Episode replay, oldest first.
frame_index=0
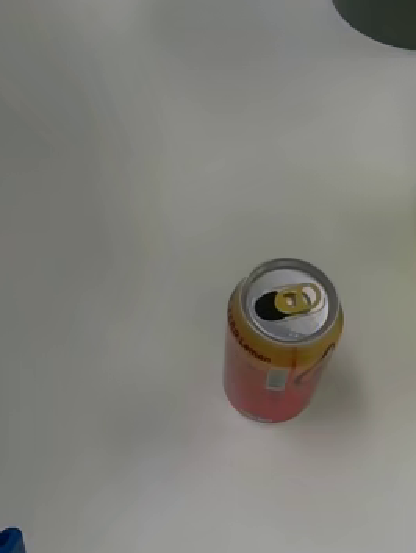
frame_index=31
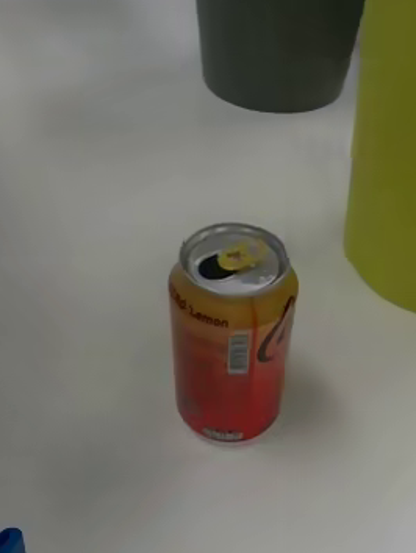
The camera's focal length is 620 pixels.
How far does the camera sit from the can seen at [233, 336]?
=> Close to 30.0 centimetres.
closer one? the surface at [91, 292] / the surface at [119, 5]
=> The surface at [91, 292] is closer.
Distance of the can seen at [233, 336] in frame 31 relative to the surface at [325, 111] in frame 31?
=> approx 45.1 centimetres
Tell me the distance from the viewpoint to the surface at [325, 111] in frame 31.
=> It's roughly 68.5 centimetres from the lens.
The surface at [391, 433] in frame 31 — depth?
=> Maybe 37.5 centimetres.
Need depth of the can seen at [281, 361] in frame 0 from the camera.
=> About 32.8 centimetres.
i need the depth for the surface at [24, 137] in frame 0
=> 54.5 centimetres from the camera.
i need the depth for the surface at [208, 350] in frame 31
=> I'd say 31.1 centimetres.
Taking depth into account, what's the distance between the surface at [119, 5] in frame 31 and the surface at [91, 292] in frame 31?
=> I get 56.1 centimetres.
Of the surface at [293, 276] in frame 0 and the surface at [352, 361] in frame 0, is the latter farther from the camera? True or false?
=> true
